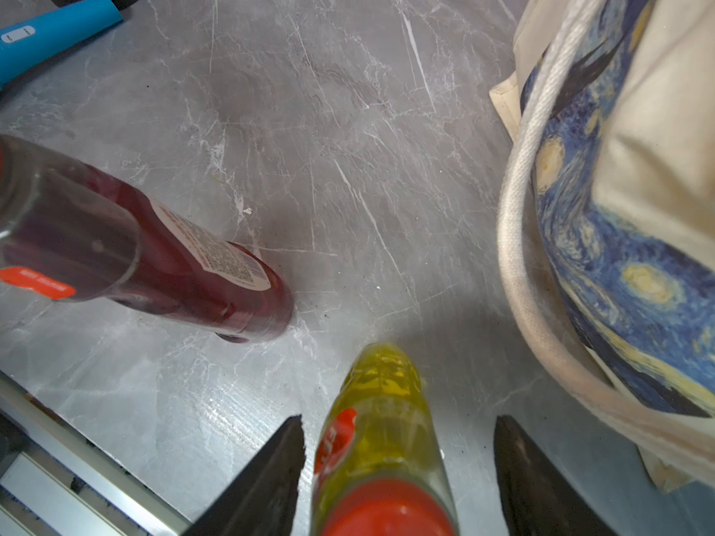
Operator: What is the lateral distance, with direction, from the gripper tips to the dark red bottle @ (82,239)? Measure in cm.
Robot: Just about 10.3cm to the left.
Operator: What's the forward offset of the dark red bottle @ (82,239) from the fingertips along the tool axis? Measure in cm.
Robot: Around 2.7cm to go.
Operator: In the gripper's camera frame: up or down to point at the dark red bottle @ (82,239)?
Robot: Move up in the image.
